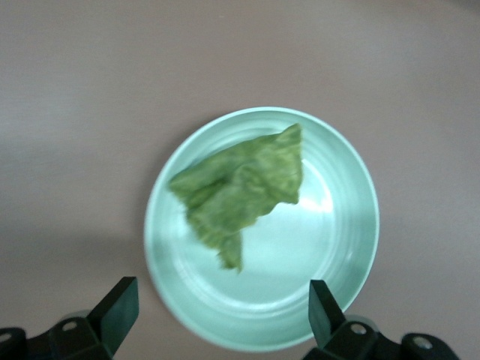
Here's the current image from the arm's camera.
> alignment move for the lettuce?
Right 12 mm, up 50 mm
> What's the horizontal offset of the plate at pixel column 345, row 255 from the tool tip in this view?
Right 106 mm
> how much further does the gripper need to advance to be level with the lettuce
72 mm
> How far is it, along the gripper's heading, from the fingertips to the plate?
104 mm
